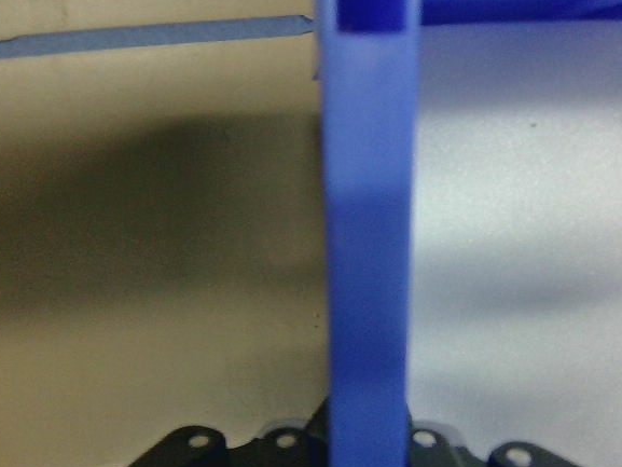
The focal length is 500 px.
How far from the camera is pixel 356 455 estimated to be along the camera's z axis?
4.01 inches

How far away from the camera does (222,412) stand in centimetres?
24.7

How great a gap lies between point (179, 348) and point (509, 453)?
171 millimetres

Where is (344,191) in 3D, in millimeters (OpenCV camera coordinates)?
(6, -7, 87)

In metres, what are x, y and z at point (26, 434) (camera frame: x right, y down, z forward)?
(-0.136, 0.096, 0.237)

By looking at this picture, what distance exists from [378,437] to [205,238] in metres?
0.149

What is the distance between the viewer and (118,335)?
0.767ft

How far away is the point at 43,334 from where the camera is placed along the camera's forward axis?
23.0cm

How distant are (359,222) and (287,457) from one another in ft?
0.179

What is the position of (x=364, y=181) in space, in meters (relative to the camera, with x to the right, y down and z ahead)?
(0.009, -0.009, 0.087)

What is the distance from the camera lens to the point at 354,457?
10.2 cm

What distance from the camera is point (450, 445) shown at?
0.112 m

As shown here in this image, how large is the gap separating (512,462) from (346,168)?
0.069 m

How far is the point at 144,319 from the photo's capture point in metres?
0.234

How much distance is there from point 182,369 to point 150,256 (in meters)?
0.058

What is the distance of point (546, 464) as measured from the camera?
101 mm

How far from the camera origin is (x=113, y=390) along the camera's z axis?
238 mm
